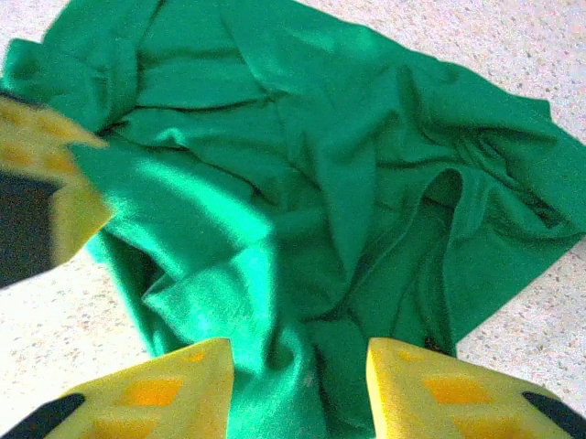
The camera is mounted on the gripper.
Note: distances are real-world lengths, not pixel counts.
Q: distance between the point at x=493, y=330 and the point at x=128, y=350?
Answer:
24.7 cm
Depth estimate for the point at x=330, y=57, please.
Answer:
30.6 cm
In this picture, how far from the camera is the point at x=493, y=330?
Answer:
22.6 cm
Identify the one closer to the camera: the point at x=530, y=60 or the point at x=128, y=350.
Answer:
The point at x=128, y=350
the depth at the point at x=139, y=91?
Answer:
31.3 cm
